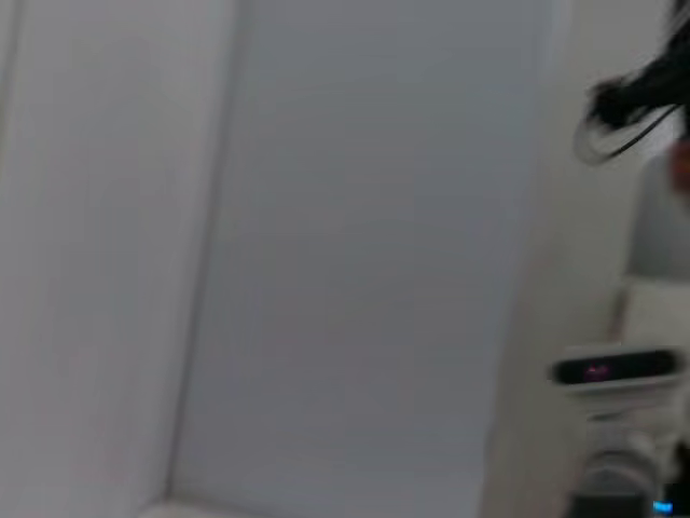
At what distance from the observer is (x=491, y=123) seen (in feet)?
2.405

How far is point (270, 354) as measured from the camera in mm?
789

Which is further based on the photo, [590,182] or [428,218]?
[590,182]

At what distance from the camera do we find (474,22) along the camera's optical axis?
2.408ft

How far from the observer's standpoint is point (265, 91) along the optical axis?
0.781 metres

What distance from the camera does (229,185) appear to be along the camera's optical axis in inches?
31.16

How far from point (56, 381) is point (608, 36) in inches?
55.42

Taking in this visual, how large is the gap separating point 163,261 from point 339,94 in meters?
0.278

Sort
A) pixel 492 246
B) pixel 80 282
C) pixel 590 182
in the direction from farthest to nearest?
pixel 590 182 → pixel 492 246 → pixel 80 282

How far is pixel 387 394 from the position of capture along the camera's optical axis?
0.764m

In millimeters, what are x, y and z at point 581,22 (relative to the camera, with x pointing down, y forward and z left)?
(-545, 1506, -553)

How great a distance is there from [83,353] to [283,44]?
417mm

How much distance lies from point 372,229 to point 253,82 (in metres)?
0.226

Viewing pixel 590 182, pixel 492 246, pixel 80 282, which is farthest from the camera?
pixel 590 182

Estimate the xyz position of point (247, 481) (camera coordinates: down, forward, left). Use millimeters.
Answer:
(270, 811, 111)

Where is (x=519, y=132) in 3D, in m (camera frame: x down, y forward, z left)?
(-0.143, 0.728, -0.200)

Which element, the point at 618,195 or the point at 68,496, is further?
the point at 618,195

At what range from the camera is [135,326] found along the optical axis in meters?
0.666

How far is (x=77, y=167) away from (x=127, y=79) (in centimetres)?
9.6

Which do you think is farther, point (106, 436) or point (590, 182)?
point (590, 182)

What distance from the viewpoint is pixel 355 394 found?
772mm

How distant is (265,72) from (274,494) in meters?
0.508

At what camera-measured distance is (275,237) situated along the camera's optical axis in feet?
2.568
